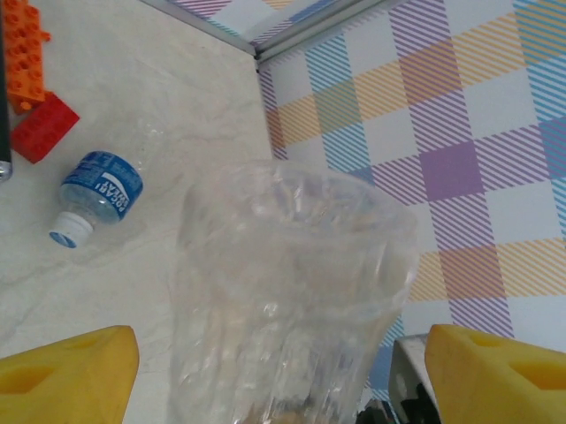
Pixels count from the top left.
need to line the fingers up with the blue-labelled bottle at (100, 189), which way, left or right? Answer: Going by the photo, left.
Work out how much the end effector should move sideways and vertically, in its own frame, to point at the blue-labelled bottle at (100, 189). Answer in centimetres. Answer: Move the gripper 16.3 centimetres to the left and 4.7 centimetres down.
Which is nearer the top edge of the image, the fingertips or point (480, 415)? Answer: The fingertips are nearer the top of the image than point (480, 415).
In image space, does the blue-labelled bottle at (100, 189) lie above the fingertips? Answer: Yes.
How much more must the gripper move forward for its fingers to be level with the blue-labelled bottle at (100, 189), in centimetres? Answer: Still 22.6 centimetres.
